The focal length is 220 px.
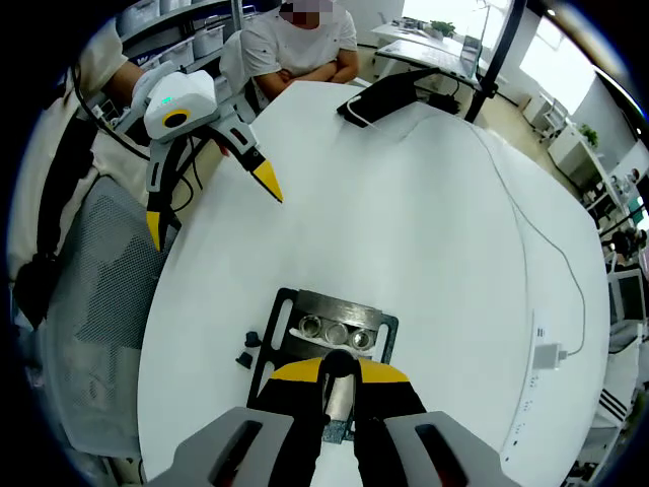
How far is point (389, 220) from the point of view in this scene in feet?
0.895

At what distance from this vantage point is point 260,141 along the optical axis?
323mm

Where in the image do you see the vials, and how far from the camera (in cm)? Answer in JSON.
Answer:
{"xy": [334, 329], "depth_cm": 17.6}

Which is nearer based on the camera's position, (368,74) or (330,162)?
(330,162)

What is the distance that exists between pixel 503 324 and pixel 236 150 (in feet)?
1.326

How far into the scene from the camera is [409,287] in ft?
0.795

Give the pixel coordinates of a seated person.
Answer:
(299, 46)

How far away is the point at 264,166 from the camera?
202 millimetres

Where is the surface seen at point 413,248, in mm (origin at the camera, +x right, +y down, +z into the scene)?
(100, -11, 261)

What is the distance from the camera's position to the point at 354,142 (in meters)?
0.326

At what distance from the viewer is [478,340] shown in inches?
8.67

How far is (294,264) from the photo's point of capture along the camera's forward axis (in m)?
0.246

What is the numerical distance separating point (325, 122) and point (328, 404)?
0.429m

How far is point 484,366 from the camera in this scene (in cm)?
20.7

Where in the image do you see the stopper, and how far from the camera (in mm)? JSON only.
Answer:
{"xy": [340, 359], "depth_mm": 116}

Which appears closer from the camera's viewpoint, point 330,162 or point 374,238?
point 374,238

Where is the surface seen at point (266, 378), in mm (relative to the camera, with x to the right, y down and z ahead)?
(-73, 131, 196)

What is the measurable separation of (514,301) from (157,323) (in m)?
0.516

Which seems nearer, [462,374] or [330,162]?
[462,374]

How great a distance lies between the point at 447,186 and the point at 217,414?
0.461 m
